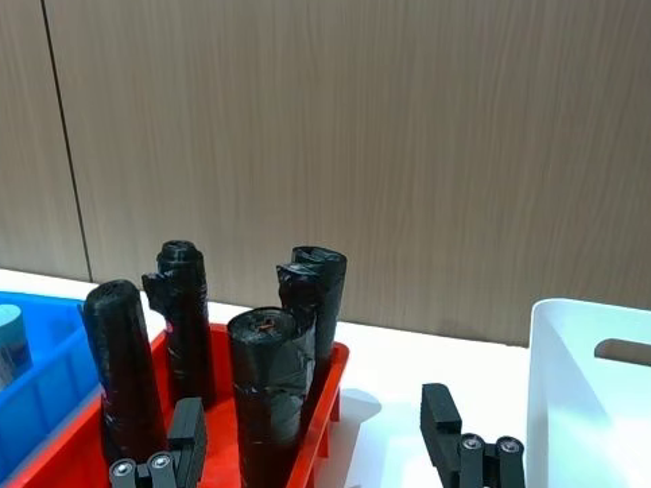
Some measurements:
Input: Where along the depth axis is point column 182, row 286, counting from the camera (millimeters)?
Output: 445
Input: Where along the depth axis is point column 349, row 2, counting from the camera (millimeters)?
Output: 530
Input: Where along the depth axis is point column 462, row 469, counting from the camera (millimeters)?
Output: 139
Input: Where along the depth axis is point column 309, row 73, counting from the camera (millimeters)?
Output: 566
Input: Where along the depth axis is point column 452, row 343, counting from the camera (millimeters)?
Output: 625
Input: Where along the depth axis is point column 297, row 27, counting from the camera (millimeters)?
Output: 552
